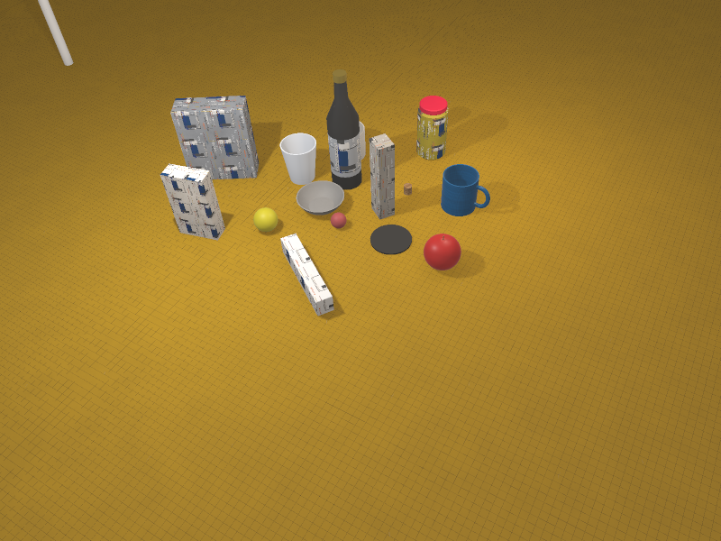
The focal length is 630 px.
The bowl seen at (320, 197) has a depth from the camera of 1.6 m.
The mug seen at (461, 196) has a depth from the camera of 1.4 m.
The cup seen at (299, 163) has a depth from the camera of 1.5 m.
